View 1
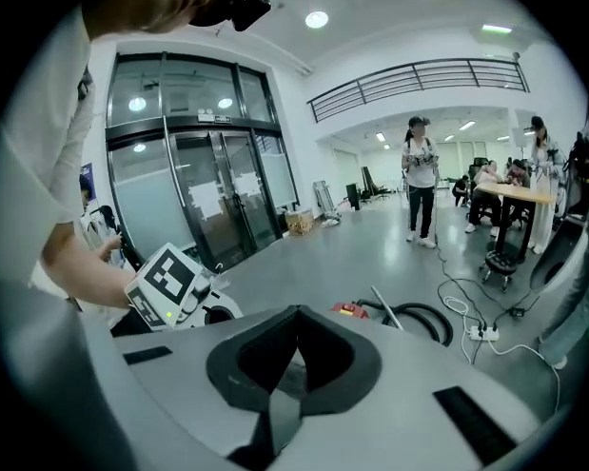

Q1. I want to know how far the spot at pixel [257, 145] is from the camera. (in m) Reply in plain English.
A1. Approximately 2.69 metres.

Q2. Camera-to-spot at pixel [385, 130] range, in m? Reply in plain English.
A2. 3.54 metres.

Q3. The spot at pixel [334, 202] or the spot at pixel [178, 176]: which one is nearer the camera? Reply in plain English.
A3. The spot at pixel [178, 176] is closer to the camera.

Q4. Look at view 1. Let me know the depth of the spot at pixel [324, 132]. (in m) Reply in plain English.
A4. I'd estimate 3.61 metres.

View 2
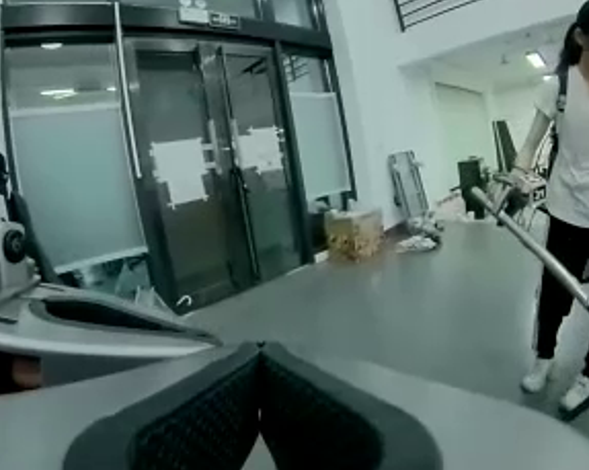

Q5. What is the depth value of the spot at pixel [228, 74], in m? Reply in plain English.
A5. The camera is 2.66 metres from the spot at pixel [228, 74].

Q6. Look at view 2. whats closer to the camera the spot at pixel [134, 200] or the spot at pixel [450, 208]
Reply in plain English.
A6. Closer: the spot at pixel [134, 200]

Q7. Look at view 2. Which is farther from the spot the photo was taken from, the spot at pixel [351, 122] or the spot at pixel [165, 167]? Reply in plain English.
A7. The spot at pixel [351, 122] is deeper.

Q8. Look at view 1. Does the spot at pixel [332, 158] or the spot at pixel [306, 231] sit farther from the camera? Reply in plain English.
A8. the spot at pixel [332, 158]

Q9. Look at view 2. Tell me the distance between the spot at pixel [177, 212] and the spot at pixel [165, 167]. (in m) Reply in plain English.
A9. The distance is about 0.40 metres.

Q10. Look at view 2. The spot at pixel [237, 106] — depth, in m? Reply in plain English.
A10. About 2.75 metres from the camera.

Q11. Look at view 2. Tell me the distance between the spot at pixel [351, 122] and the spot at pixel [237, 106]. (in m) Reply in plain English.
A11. I get 1.53 metres.

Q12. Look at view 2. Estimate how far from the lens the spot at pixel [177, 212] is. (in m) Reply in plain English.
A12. Somewhere near 2.50 metres.

